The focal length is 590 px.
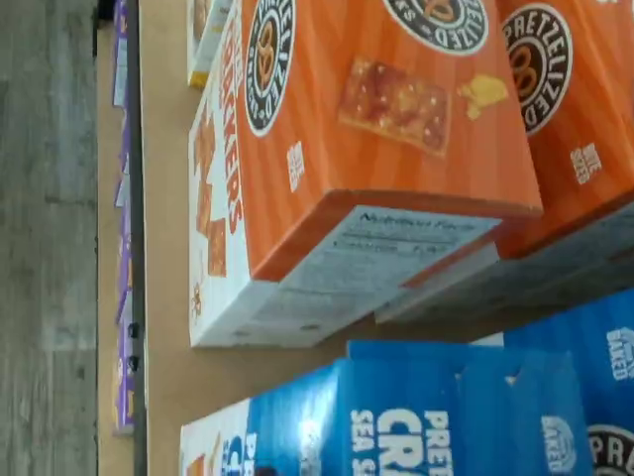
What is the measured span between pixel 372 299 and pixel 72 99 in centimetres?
105.9

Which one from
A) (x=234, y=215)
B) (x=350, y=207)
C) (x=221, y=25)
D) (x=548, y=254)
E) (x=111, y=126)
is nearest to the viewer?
(x=350, y=207)

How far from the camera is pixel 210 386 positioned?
334 millimetres

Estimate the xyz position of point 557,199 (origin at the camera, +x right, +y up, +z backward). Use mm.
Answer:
(92, 19, -239)

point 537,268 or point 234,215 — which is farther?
point 537,268

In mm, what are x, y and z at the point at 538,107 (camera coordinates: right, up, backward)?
(88, 58, -249)

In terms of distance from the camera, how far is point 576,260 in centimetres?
28.6

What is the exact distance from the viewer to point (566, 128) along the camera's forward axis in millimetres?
235

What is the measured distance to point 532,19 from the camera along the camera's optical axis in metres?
0.253

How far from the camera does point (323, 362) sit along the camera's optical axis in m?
0.362

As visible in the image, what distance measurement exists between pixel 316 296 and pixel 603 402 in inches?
4.38

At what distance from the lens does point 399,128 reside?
0.552ft

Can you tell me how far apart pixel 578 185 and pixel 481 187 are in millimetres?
79

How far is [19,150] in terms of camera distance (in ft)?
3.510

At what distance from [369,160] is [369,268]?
6.3 centimetres

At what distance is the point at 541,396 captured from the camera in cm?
14.8

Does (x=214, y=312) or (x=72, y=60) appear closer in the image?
(x=214, y=312)

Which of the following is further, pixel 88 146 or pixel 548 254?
pixel 88 146

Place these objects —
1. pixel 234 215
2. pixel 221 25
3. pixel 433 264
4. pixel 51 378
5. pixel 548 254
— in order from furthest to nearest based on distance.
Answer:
1. pixel 51 378
2. pixel 221 25
3. pixel 548 254
4. pixel 234 215
5. pixel 433 264

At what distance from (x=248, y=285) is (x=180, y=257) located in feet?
0.448

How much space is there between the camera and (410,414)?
0.133m

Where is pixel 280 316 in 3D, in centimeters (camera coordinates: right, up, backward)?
(-2.1, -3.1, -27.6)

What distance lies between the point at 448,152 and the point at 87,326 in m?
0.956
